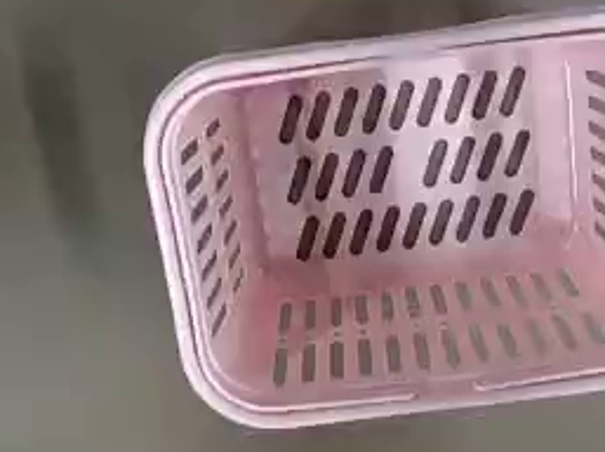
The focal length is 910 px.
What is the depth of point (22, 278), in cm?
63.6
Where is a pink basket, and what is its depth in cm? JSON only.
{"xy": [431, 222], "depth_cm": 61.9}
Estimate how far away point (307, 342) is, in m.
0.556
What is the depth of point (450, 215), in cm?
61.7
